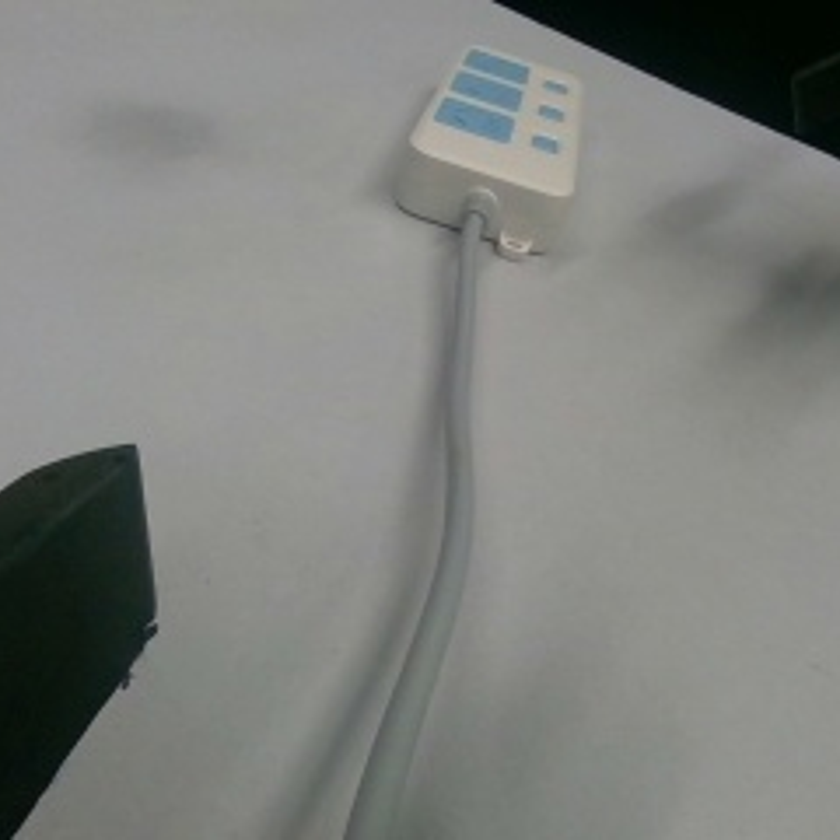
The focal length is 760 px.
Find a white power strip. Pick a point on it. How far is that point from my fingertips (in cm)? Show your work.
Where the fingertips would meet: pixel (513, 470), depth ≈ 11.4 cm
White power strip: pixel (495, 134), depth ≈ 33.3 cm
Forward = object depth - fingertip depth = 33.3 - 11.4 = 21.9 cm
Right of the fingertips ≈ 1.1 cm
Down from the fingertips ≈ -13.3 cm
Total distance = √(forward² + right² + down²) = √(21.9² + 1.1² + (-13.3)²) = 25.6 cm
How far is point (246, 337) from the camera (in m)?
0.240
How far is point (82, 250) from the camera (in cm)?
25.1
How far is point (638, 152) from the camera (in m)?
0.441
